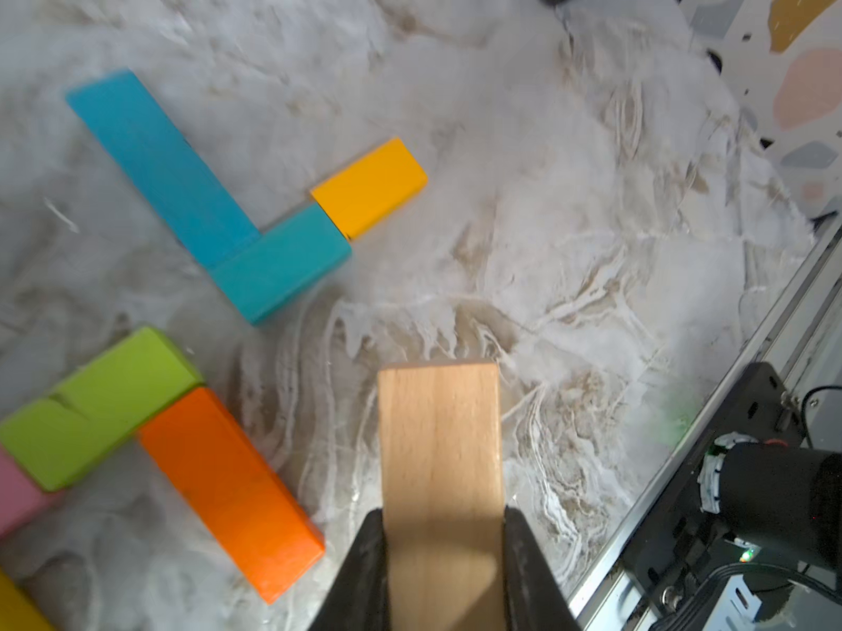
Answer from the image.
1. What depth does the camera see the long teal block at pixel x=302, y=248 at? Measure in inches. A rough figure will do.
Approximately 7 in.
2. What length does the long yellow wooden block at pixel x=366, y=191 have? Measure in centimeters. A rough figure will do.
close to 6 cm
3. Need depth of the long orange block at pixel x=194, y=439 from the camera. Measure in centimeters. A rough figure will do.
I'd estimate 15 cm.
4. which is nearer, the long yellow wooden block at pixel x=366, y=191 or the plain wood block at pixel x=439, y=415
That's the plain wood block.
